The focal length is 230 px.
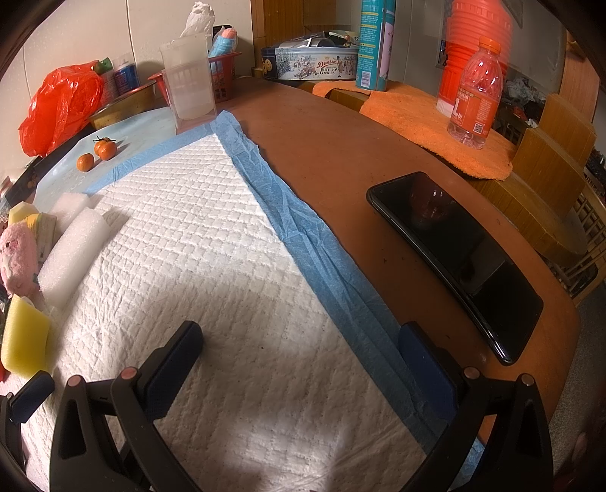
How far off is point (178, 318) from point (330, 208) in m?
0.123

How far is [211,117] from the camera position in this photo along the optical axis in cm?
29.6

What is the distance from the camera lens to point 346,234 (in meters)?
0.150

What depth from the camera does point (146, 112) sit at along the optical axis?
352 mm

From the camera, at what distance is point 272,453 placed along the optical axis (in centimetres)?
7.5

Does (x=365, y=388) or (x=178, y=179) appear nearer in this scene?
(x=365, y=388)

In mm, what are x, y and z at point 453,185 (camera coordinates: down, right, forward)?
(-69, 151, 187)

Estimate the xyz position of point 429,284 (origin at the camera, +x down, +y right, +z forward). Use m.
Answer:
(0.018, 0.078, 0.127)

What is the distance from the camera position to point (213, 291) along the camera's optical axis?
125 mm

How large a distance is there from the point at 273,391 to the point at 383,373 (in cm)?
5.3

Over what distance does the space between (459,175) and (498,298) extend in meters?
0.175

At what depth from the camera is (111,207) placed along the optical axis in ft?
0.581

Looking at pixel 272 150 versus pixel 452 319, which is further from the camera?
pixel 272 150

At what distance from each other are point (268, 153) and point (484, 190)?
9.94 inches

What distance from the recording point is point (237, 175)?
0.188 m

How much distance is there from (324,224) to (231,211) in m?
0.068

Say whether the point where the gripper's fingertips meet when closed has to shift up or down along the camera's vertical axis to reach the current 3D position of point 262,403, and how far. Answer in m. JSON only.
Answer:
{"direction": "down", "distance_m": 0.031}

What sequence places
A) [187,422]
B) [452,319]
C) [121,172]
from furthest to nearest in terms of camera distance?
1. [121,172]
2. [452,319]
3. [187,422]

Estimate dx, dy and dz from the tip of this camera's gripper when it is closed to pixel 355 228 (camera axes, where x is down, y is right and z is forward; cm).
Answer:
(-5.4, 3.5, 2.4)

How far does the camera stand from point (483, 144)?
0.229m

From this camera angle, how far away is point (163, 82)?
0.270 metres

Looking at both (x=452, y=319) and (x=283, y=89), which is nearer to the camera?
(x=452, y=319)

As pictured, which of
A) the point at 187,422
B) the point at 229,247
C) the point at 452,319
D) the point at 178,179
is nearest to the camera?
the point at 187,422

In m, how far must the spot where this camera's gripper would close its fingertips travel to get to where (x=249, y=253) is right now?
0.051

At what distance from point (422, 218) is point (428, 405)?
0.394 ft

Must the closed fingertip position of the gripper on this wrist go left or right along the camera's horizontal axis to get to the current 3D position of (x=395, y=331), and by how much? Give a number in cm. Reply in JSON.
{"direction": "right", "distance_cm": 4.8}

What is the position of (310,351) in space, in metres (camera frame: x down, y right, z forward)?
(0.046, 0.005, 0.106)
